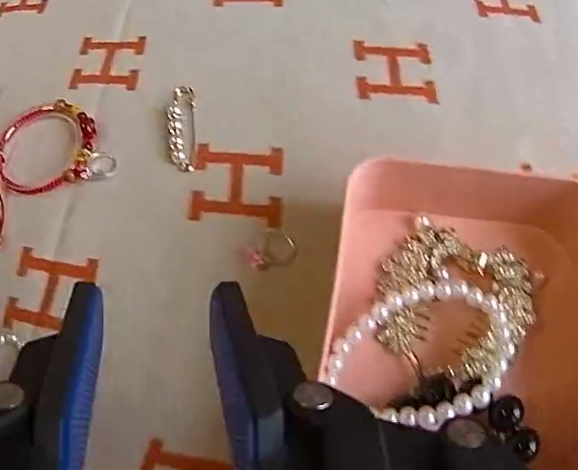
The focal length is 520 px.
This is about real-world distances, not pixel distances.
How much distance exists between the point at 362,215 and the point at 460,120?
0.270ft

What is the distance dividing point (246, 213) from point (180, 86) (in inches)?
3.54

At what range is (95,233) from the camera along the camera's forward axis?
24.9 cm

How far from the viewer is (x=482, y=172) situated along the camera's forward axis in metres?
0.205

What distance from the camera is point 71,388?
80mm

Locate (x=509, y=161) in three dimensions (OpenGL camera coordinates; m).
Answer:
(0.119, 0.034, -0.257)

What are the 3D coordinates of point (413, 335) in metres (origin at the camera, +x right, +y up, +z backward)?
(0.055, -0.044, -0.219)

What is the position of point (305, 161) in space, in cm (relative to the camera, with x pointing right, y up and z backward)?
(0.9, 3.7, -26.1)

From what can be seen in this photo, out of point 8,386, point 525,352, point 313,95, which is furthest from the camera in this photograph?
point 313,95

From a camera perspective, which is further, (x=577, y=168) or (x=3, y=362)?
(x=577, y=168)

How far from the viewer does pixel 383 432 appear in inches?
3.09

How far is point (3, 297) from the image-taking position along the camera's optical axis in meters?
0.235

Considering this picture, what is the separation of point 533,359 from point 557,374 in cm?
1.5

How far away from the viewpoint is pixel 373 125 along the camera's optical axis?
0.879 feet

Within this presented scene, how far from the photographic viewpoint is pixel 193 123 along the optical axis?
0.893 ft

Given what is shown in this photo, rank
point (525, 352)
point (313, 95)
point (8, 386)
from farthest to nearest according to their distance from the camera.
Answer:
point (313, 95)
point (525, 352)
point (8, 386)

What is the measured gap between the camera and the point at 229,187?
0.257 m

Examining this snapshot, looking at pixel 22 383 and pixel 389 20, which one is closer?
pixel 22 383

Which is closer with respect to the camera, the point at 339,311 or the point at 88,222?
the point at 339,311

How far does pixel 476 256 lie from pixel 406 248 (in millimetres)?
34

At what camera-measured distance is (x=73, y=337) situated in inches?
3.67

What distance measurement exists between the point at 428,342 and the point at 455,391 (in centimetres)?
2.7

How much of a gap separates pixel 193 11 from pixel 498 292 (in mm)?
245
